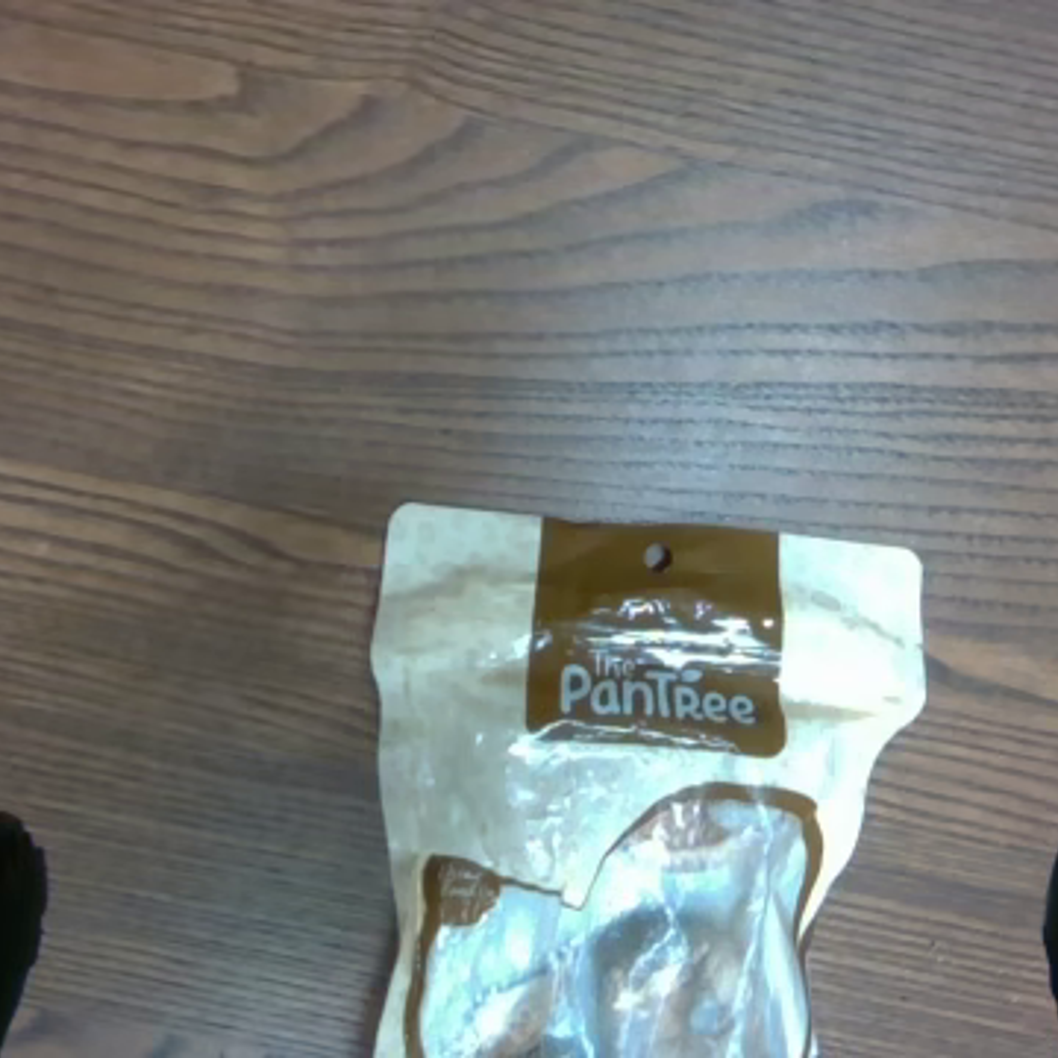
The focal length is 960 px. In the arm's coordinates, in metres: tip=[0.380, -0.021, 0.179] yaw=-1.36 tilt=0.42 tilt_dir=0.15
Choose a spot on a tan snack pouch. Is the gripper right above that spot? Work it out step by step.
Tan snack pouch: at (656, 677)
Spot straight below the gripper: (512, 636)
Error right in the image ≈ 0.039 m
Error up in the image ≈ -0.012 m
Image right, in the arm's axes = (cos(yaw), sin(yaw)) = (cos(-1.36), sin(-1.36)) = (0.209, -0.978)
Image up, in the arm's axes = (-sin(yaw), cos(yaw)) = (0.978, 0.209)
Move = error right × image right + error up × image up = 0.039 × (0.209, -0.978) + (-0.012) × (0.978, 0.209) = (-0.004, -0.041) m
Goal = tip + move = (0.380, -0.021) + (-0.004, -0.041) = (0.376, -0.062) m
Length of the move = √((-0.004)² + (-0.041)²) = 0.041 m
Lined up (within 0.02 m)? 0.041 ≥ 0.02, so no
